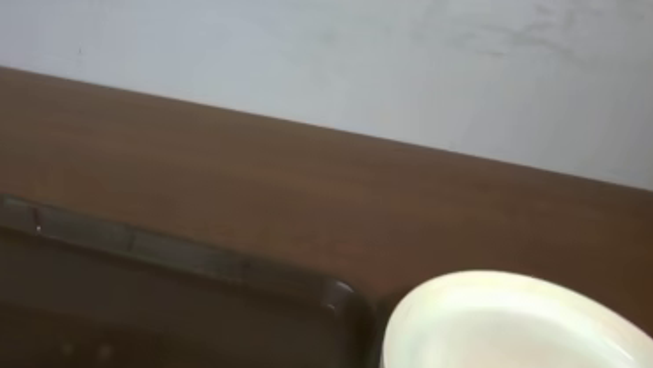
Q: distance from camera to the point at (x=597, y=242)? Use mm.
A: 496
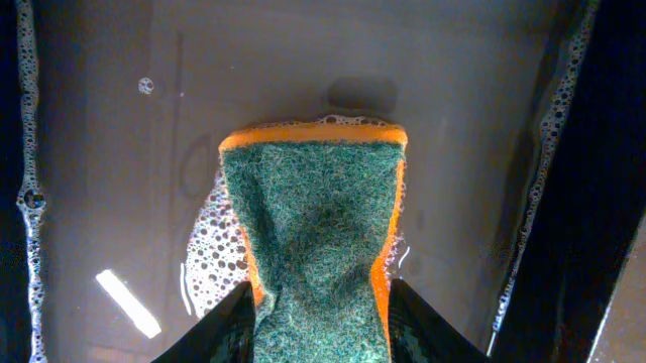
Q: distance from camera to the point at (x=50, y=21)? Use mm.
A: 112
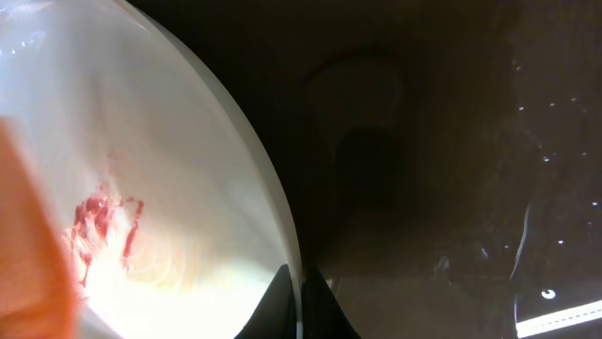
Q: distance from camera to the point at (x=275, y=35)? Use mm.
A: 84
